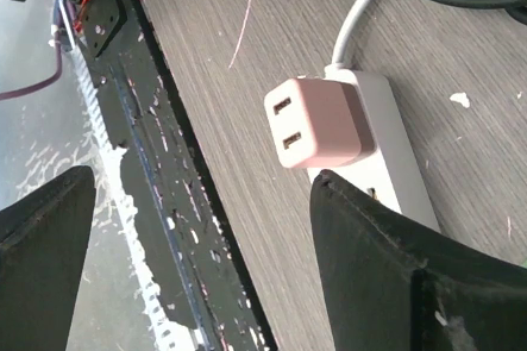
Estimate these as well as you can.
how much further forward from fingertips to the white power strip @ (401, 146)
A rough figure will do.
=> 8 centimetres
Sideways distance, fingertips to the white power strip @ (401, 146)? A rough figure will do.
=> right: 10 centimetres
